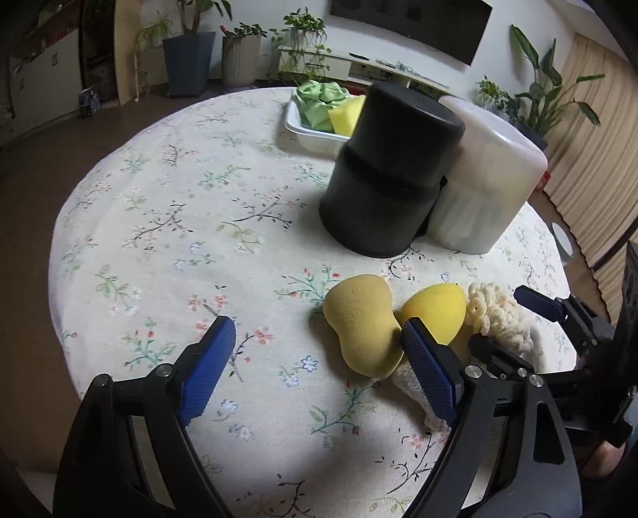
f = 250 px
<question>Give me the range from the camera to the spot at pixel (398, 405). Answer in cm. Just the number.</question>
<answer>12</answer>
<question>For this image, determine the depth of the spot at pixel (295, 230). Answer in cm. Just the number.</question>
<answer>19</answer>
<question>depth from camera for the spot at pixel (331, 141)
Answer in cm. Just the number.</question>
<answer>23</answer>
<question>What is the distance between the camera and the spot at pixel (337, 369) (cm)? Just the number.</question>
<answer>13</answer>
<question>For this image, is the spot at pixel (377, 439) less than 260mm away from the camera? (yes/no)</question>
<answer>Yes</answer>
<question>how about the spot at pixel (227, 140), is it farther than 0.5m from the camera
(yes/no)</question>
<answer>No</answer>
